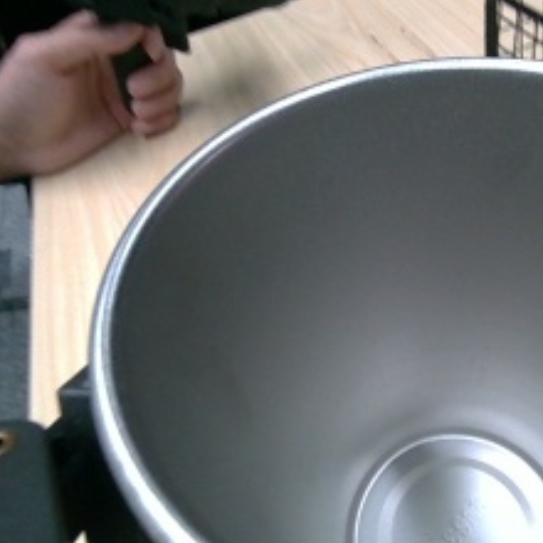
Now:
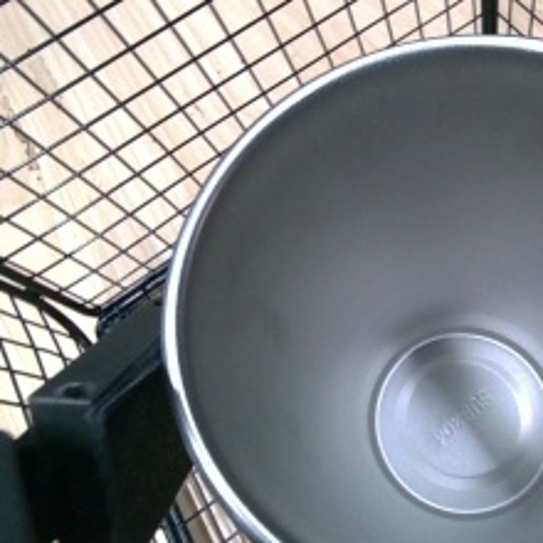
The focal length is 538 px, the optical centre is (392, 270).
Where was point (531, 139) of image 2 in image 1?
moved
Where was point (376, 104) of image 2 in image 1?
moved
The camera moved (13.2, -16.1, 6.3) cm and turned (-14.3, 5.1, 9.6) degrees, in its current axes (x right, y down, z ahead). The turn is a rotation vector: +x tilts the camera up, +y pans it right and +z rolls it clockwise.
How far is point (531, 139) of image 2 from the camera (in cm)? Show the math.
Match in image 1: it moved, so can't triangulate
Estimated depth ≈ 8.8 cm
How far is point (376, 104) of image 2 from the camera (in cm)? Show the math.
Match in image 1: it moved, so can't triangulate
Estimated depth ≈ 8.4 cm
